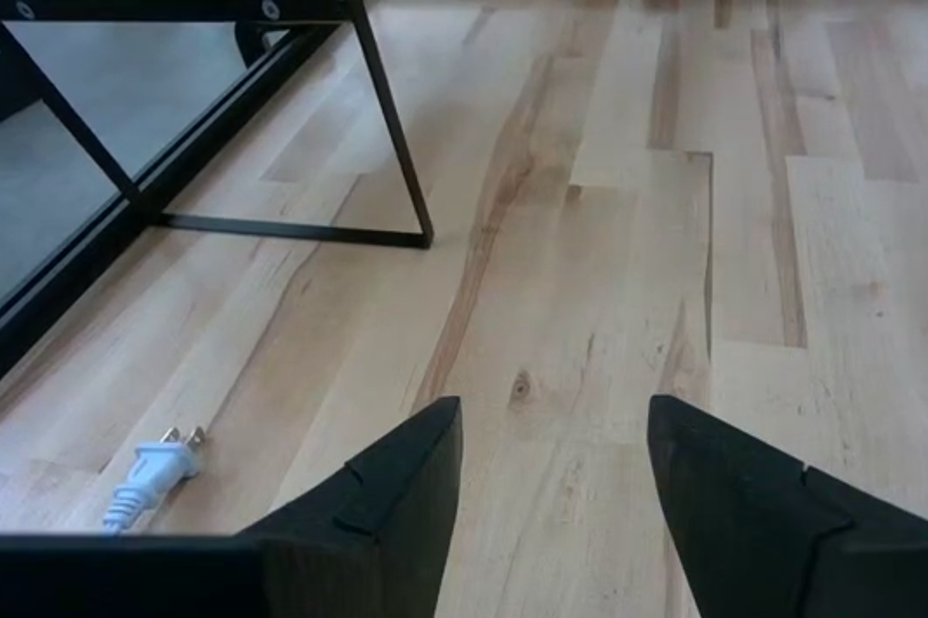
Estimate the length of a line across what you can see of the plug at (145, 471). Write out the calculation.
True size ≈ 2.2 cm
Endpoints: (134, 458), (167, 496)
Size in the image = √((167 − 134)² + (496 − 458)²) = 50 px
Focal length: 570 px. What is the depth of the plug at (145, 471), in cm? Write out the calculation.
Depth = focal length × true size ÷ size in the image = 570 × 2.2 ÷ 50 = 25.1 cm
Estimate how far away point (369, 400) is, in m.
0.266
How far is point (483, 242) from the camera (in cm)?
33.0
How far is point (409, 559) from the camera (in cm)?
6.9
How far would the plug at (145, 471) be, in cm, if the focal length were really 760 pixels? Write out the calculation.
Depth = focal length × true size ÷ size in the image = 760 × 2.2 ÷ 50 = 33.4 cm
